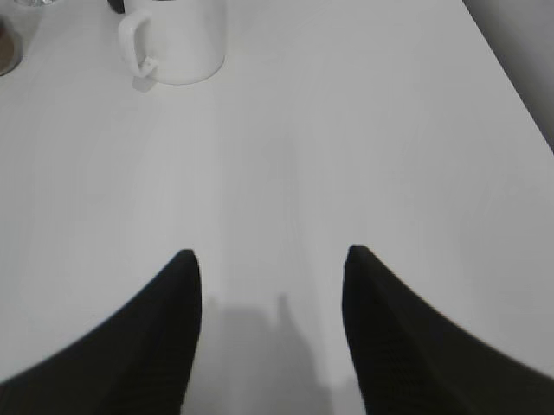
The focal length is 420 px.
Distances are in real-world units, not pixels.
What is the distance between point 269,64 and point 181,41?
0.09 m

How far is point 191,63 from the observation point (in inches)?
14.94

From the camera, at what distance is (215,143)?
354 millimetres

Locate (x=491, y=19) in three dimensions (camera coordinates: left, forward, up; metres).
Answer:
(-0.242, 0.488, 0.197)

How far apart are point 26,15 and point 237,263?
36.6 cm

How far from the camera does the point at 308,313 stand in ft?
0.90

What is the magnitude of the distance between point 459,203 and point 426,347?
27.9cm

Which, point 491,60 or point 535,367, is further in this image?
point 491,60

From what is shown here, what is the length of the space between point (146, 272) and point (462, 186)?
0.805 ft

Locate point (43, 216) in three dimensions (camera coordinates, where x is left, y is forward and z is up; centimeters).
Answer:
(17.0, 31.0, -1.8)

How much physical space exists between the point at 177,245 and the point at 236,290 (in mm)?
55

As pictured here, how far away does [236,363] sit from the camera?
0.26 m

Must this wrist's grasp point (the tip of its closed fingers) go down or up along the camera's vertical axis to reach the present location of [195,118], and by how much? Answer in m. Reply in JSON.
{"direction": "up", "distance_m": 0.089}

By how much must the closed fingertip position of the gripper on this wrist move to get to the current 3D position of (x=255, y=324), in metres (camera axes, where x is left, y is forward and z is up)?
(0.013, 0.148, -0.059)

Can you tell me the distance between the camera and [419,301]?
0.291 feet

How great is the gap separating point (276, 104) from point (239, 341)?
0.21 m

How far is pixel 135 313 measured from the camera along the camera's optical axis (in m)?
0.09

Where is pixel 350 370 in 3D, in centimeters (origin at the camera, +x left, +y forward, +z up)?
(-4.3, 25.5, -10.7)

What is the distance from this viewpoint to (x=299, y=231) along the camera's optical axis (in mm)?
308

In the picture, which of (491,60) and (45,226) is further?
(491,60)

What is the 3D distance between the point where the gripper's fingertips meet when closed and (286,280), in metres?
0.17

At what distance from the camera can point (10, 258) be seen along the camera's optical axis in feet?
0.95

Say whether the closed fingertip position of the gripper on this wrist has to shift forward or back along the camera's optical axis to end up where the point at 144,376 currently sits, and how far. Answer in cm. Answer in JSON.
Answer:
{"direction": "back", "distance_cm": 4.8}

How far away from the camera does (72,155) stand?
0.34m
